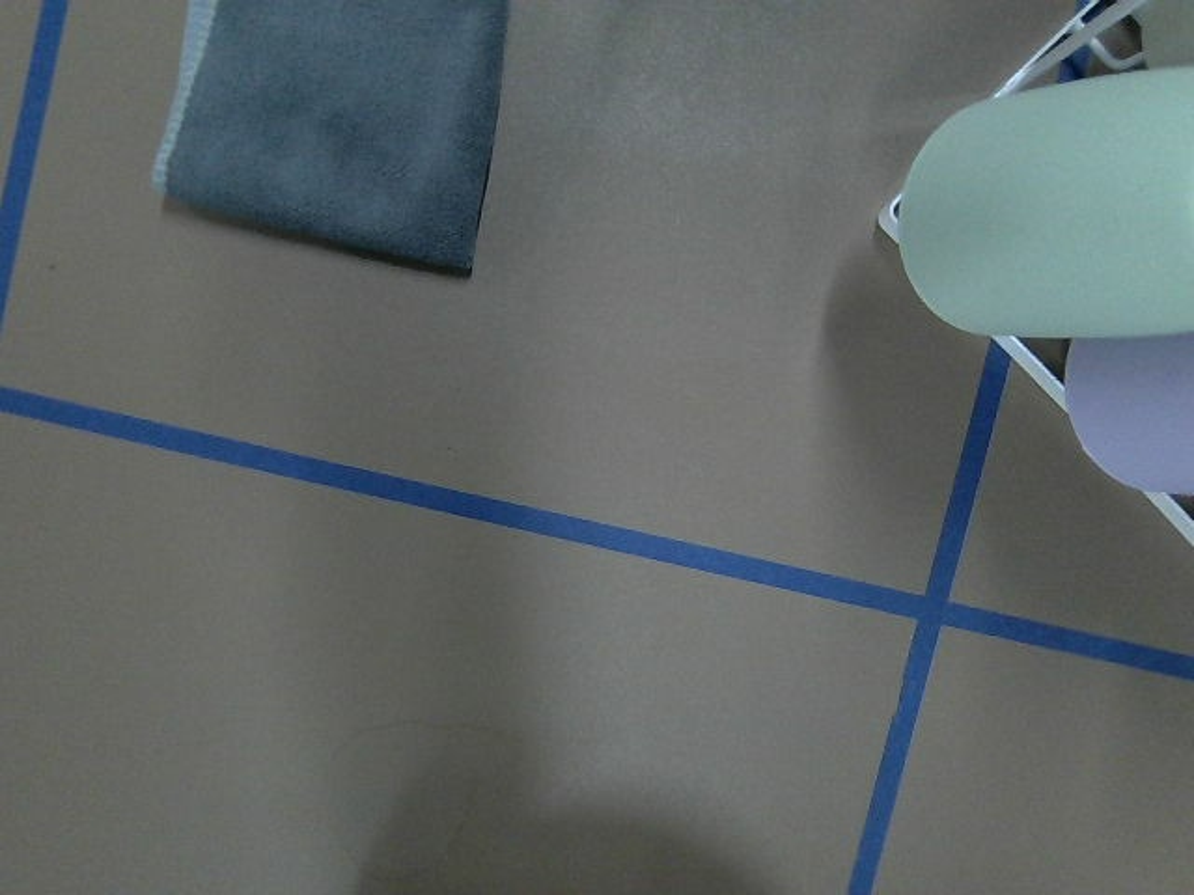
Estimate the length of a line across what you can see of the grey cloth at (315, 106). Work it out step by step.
Physical size ≈ 12.0 cm
Endpoints: (180, 83), (493, 137)
Apparent size = sqrt((493 - 180)^2 + (137 - 83)^2) = 318 px
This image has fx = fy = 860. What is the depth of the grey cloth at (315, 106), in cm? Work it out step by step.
Depth = focal length * physical size / apparent size = 860 * 12.0 / 318 = 32.5 cm
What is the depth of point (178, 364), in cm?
34.6
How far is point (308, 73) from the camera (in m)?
0.331
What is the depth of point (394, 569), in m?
0.351
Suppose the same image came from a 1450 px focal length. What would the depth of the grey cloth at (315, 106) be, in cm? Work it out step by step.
Depth = focal length * physical size / apparent size = 1450 * 12.0 / 318 = 54.7 cm
